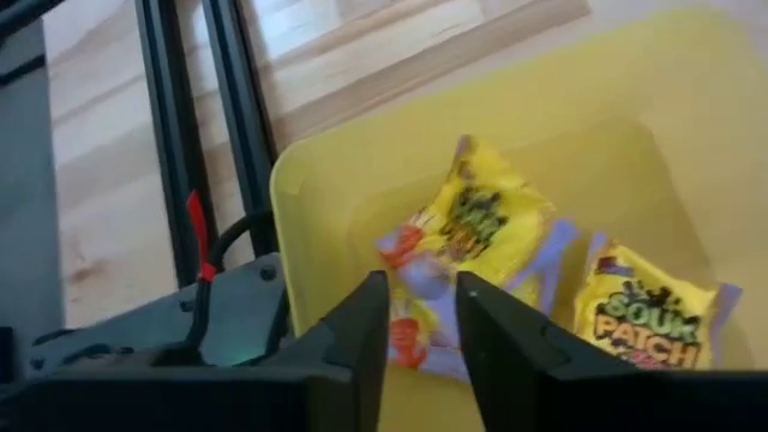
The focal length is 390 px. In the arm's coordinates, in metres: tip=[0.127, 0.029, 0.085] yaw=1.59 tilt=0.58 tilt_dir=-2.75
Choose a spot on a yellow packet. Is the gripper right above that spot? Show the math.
Yellow packet: pixel (649, 317)
Spot straight below the gripper: (452, 290)
Error right in the picture ≈ 0.084 m
Error up in the picture ≈ -0.013 m
Picture right, in the arm's axes = (cos(yaw), sin(yaw)) = (cos(1.59), sin(1.59)) = (-0.019, 1.000)
Picture up, in the arm's axes = (-sin(yaw), cos(yaw)) = (-1.000, -0.019)
Move = error right × picture right + error up × picture up = 0.084 × (-0.019, 1.000) + (-0.013) × (-1.000, -0.019) = (0.011, 0.084) m
Goal = tip + move = (0.127, 0.029) + (0.011, 0.084) = (0.138, 0.113) m
Distance to move = √(0.011² + 0.084²) = 0.085 m
Lined up (within 0.02 m)? 0.085 ≥ 0.02, so no
